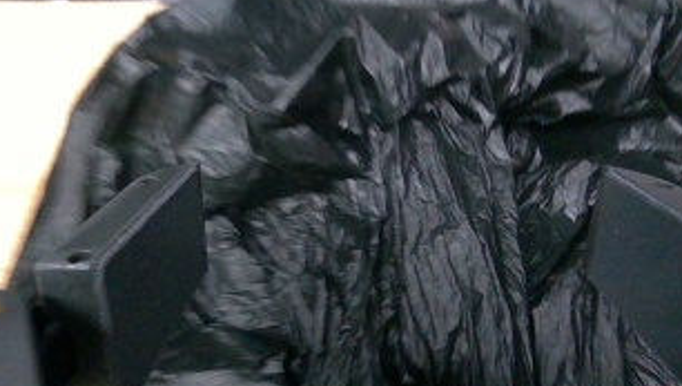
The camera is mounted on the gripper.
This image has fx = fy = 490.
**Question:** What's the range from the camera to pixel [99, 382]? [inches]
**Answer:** Estimated at 2.7 inches.

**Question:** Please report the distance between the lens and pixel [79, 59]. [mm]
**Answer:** That's 389 millimeters.

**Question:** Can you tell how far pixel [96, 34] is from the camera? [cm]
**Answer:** Approximately 40.8 centimeters.

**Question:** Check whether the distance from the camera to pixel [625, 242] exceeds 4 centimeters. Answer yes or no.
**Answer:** yes

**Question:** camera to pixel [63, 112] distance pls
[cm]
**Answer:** It's 34.7 centimeters away.

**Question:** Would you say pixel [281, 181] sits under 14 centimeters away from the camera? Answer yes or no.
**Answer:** no

